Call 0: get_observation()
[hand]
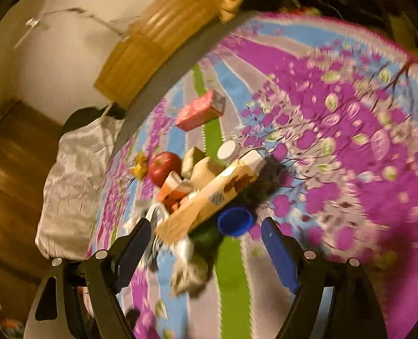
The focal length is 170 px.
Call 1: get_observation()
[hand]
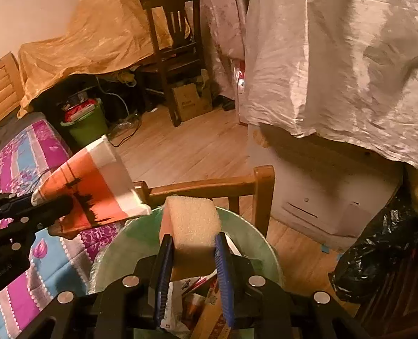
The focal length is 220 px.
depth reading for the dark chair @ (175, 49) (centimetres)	124.5
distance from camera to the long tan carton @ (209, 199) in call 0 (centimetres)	16.6
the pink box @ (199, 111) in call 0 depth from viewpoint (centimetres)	36.2
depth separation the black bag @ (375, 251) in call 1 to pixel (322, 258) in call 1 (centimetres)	27.8
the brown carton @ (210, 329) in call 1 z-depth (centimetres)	25.5
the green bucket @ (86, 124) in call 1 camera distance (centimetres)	129.9
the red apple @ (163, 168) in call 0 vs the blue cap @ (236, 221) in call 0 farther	red apple
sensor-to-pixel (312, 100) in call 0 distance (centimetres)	19.3
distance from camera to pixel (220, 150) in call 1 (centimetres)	126.5
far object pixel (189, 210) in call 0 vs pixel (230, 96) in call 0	pixel (230, 96) in call 0
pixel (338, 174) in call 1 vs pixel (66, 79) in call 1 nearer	pixel (338, 174) in call 1
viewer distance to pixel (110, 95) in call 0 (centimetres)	164.4
